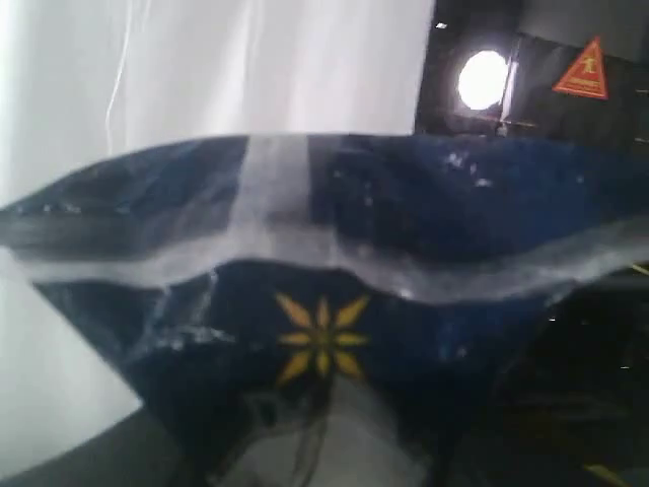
Q1. What's the camera depth reading for the surface at [22, 147] in cm? Leave out the unit.
A1. 67.8

Q2. Say the depth of the surface at [67, 380]. Report lengths in cm. Leave out the unit.
A2. 78.5

Q3. For this image, determine the depth of the surface at [226, 36]. Report lengths in cm. Leave out the unit.
A3. 68.7

